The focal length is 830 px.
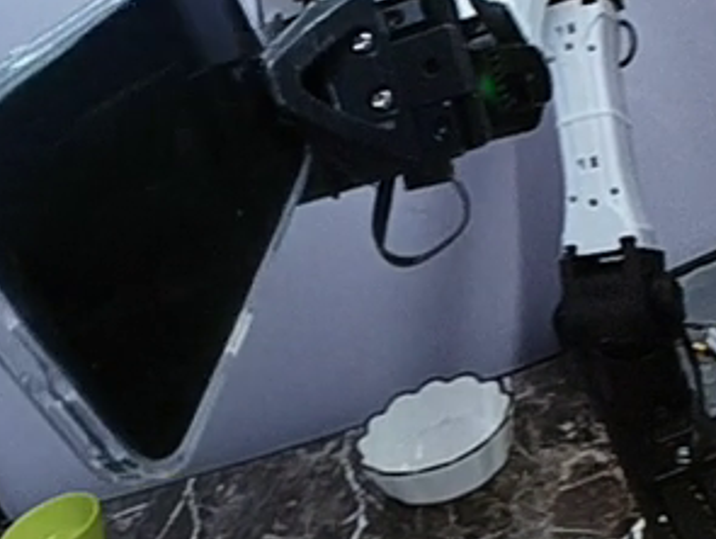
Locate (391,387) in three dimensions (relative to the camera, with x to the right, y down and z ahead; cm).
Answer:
(3.8, 12.7, 90.3)

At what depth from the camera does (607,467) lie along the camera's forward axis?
62.4 centimetres

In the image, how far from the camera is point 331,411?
3.011 ft

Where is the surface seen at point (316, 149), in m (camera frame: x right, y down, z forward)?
(-0.013, -0.037, 0.258)

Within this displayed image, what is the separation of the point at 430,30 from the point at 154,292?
179 millimetres

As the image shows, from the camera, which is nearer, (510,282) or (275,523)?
(275,523)

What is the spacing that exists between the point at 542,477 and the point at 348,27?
0.469 metres

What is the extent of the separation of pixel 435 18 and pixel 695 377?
43.3 cm

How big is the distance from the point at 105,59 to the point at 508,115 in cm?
29.1

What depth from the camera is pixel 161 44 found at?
0.181 meters

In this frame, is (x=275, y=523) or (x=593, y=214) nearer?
(x=593, y=214)

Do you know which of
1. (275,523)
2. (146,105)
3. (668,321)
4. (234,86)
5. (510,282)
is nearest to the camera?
(146,105)

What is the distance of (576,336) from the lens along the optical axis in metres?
0.615

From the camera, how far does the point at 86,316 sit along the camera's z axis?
13.2 centimetres

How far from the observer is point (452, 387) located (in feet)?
2.439

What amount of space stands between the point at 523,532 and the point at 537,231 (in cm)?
34.1

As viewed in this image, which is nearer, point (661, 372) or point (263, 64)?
point (263, 64)

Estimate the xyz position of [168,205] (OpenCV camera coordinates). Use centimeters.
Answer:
(-3.8, -1.3, 16.5)

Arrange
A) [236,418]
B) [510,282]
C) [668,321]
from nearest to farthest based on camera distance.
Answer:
[668,321] → [510,282] → [236,418]

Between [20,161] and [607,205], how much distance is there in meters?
0.529

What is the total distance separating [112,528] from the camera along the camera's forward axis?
31.85 inches

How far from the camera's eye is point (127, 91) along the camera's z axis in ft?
0.527

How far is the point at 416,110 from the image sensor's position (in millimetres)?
293
